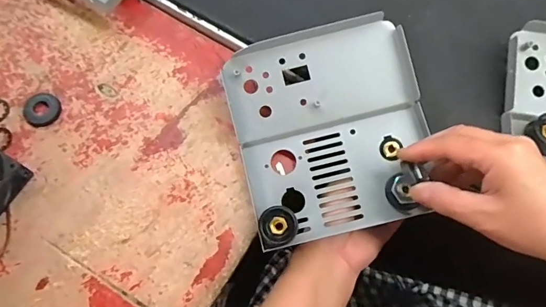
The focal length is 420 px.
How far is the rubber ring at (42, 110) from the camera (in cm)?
37.0
